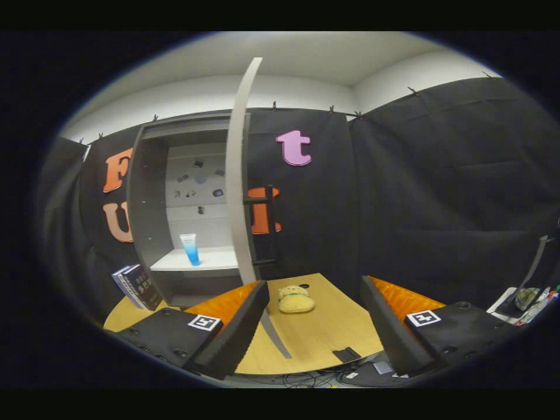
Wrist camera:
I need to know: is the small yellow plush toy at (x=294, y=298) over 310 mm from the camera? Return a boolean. True
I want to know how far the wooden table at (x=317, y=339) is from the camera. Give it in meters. Estimated at 0.446 m.
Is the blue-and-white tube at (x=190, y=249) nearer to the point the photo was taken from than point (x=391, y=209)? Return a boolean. True
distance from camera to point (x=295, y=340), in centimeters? The camera is 45.1 cm from point (x=295, y=340).
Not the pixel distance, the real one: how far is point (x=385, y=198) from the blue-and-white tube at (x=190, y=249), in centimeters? Just about 107.1 cm.
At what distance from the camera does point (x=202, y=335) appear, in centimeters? Roughly 6.6 cm from the viewpoint.
